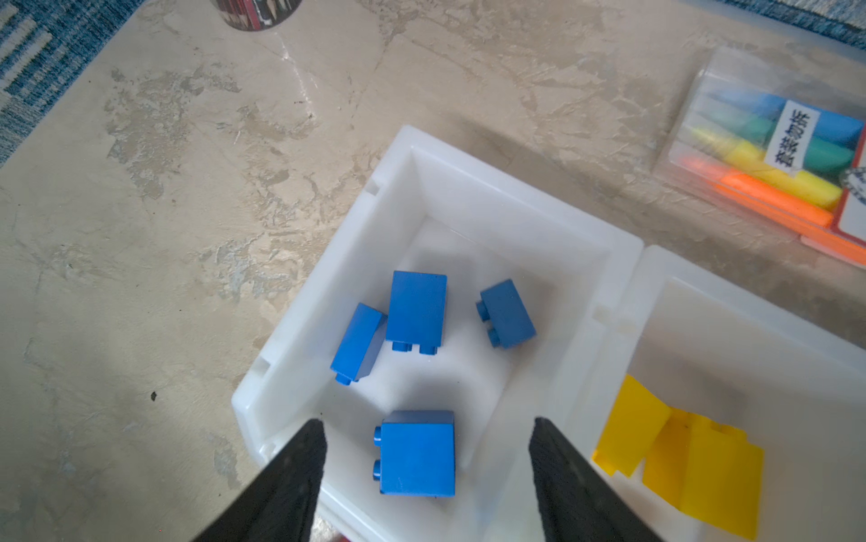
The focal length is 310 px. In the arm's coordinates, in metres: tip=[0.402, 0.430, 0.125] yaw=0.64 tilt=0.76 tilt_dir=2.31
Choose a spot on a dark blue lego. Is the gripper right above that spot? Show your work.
Dark blue lego: at (500, 307)
Where the gripper would land: (440, 401)
Gap right in the picture ≈ 0.037 m
Gap up in the picture ≈ 0.050 m
Picture right, in the arm's axes = (cos(yaw), sin(yaw)) = (cos(0.64), sin(0.64)) = (0.802, 0.597)
Picture up, in the arm's axes = (-sin(yaw), cos(yaw)) = (-0.597, 0.802)
Move = gap right × picture right + gap up × picture up = 0.037 × (0.802, 0.597) + 0.050 × (-0.597, 0.802) = (0.000, 0.062) m
New position = tip + move = (0.402, 0.430) + (0.000, 0.062) = (0.402, 0.492) m
Distance to move = √(0.000² + 0.062²) = 0.062 m
Lined up (within 0.02 m)? 0.062 ≥ 0.02, so no
